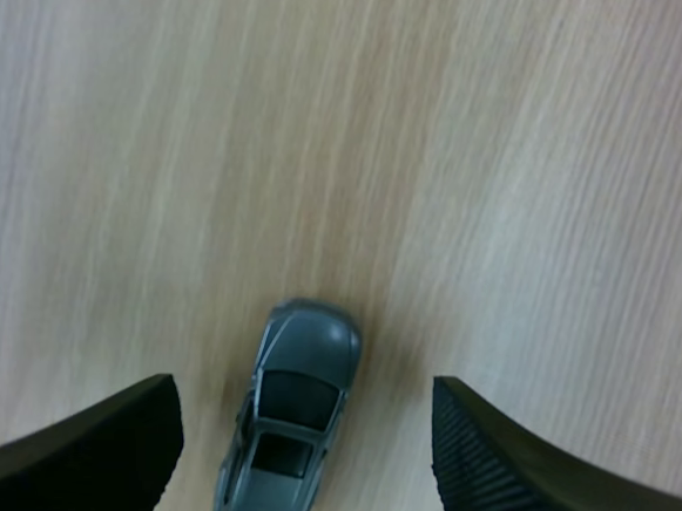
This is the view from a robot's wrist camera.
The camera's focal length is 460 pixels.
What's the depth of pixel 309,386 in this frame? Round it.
0.12 m

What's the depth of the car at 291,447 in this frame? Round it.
0.11 m

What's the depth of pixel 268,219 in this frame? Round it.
0.13 m

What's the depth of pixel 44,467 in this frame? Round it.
0.07 m

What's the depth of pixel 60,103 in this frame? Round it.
0.12 m

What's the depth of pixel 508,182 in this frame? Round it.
0.13 m

